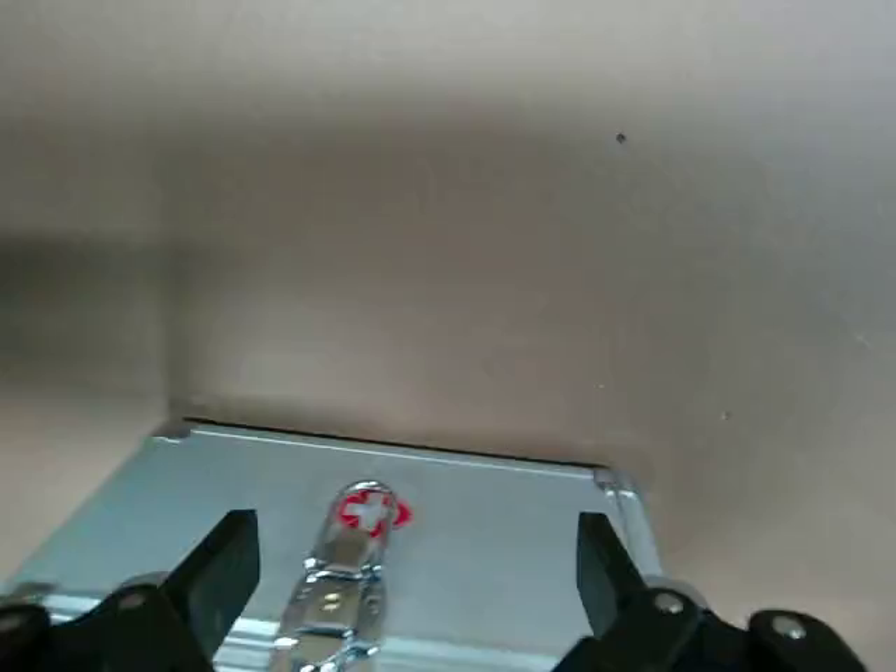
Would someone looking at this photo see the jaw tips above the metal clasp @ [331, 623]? Yes.
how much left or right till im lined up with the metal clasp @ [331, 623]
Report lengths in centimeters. Maybe 3.1 centimeters left.
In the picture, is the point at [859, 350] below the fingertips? No.
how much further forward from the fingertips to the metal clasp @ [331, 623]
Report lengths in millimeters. That'd be 14 millimeters.
